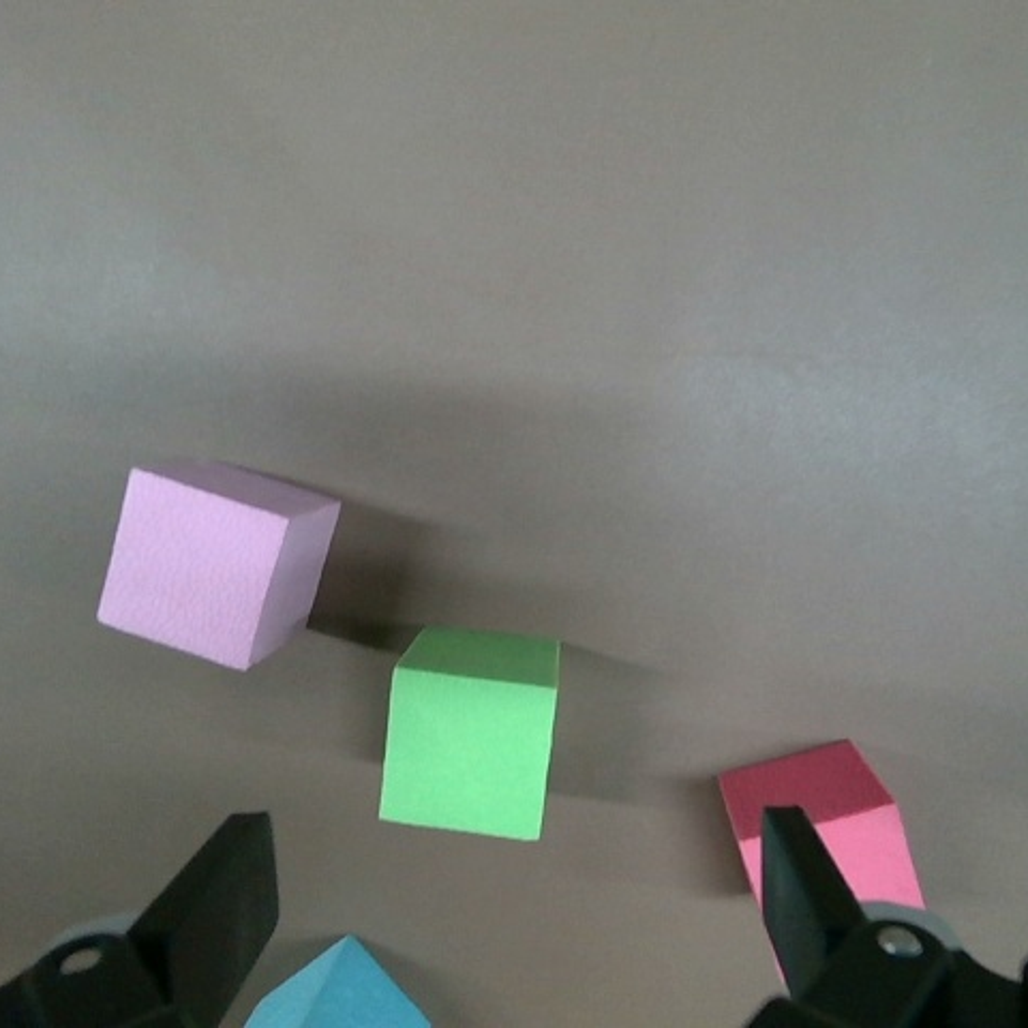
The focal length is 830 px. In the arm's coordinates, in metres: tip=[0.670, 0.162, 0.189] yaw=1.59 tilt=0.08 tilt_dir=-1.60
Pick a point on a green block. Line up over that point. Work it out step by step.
Green block: at (472, 705)
Going straight down, the gripper lands at: (580, 606)
Offset right in the picture: about -0.036 m
Offset up in the picture: about -0.024 m
Picture right, in the arm's axes = (cos(yaw), sin(yaw)) = (cos(1.59), sin(1.59)) = (-0.019, 1.000)
Picture up, in the arm's axes = (-sin(yaw), cos(yaw)) = (-1.000, -0.019)
Move = offset right * picture right + offset up * picture up = -0.036 * (-0.019, 1.000) + (-0.024) * (-1.000, -0.019) = (0.025, -0.036) m
Goal = tip + move = (0.670, 0.162) + (0.025, -0.036) = (0.695, 0.126) m
Distance to move = sqrt(0.025^2 + (-0.036)^2) = 0.044 m
Lined up to begin with (within 0.02 m)? 0.044 >= 0.02, so no
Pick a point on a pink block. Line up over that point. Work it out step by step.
Pink block: at (219, 547)
Going straight down, the gripper lands at: (580, 606)
Offset right in the picture: about -0.125 m
Offset up in the picture: about 0.035 m
Picture right, in the arm's axes = (cos(yaw), sin(yaw)) = (cos(1.59), sin(1.59)) = (-0.019, 1.000)
Picture up, in the arm's axes = (-sin(yaw), cos(yaw)) = (-1.000, -0.019)
Move = offset right * picture right + offset up * picture up = -0.125 * (-0.019, 1.000) + 0.035 * (-1.000, -0.019) = (-0.033, -0.126) m
Goal = tip + move = (0.670, 0.162) + (-0.033, -0.126) = (0.637, 0.036) m
Distance to move = sqrt((-0.033)^2 + (-0.126)^2) = 0.130 m
Lined up to begin with (within 0.02 m)? 0.130 >= 0.02, so no
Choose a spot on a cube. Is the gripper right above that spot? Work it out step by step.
Cube: at (343, 990)
Going straight down, the gripper lands at: (580, 606)
Offset right in the picture: about -0.103 m
Offset up in the picture: about -0.165 m
Picture right, in the arm's axes = (cos(yaw), sin(yaw)) = (cos(1.59), sin(1.59)) = (-0.019, 1.000)
Picture up, in the arm's axes = (-sin(yaw), cos(yaw)) = (-1.000, -0.019)
Move = offset right * picture right + offset up * picture up = -0.103 * (-0.019, 1.000) + (-0.165) * (-1.000, -0.019) = (0.167, -0.100) m
Goal = tip + move = (0.670, 0.162) + (0.167, -0.100) = (0.837, 0.062) m
Distance to move = sqrt(0.167^2 + (-0.100)^2) = 0.195 m
Lined up (within 0.02 m)? 0.195 >= 0.02, so no
